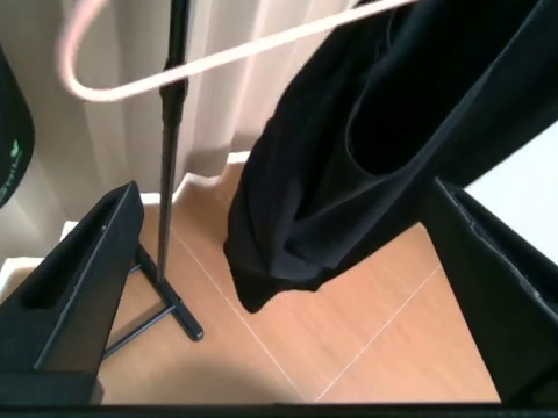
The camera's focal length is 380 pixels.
Between the surface at 228,77 and the surface at 188,359, which is at greater depth?
Options: the surface at 228,77 | the surface at 188,359
Answer:
the surface at 188,359
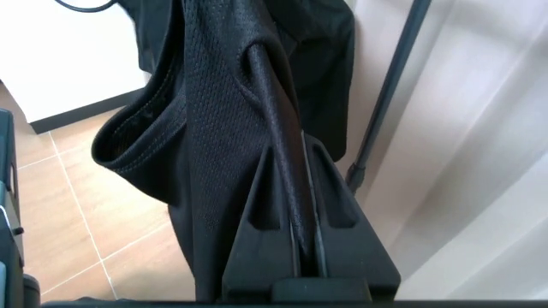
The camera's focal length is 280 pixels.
Between the surface at 29,184 and the surface at 40,262, which is at greater depth?
Options: the surface at 29,184 | the surface at 40,262
Answer:
the surface at 29,184
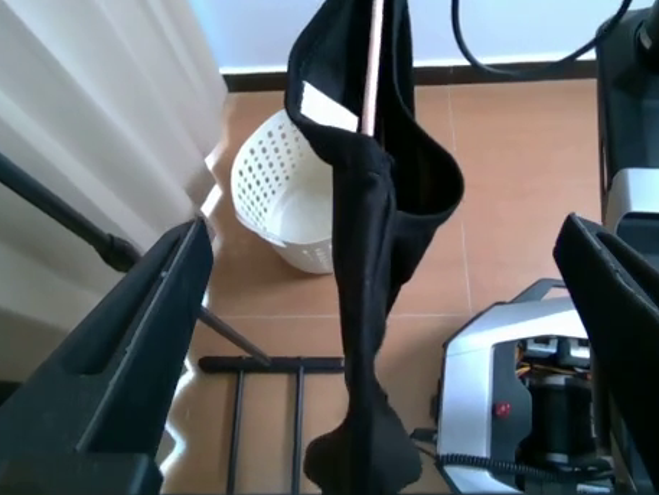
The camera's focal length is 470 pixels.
Between the surface at 266,156 and the surface at 3,205, which is at greater depth?
Options: the surface at 3,205 | the surface at 266,156
Answer:
the surface at 266,156
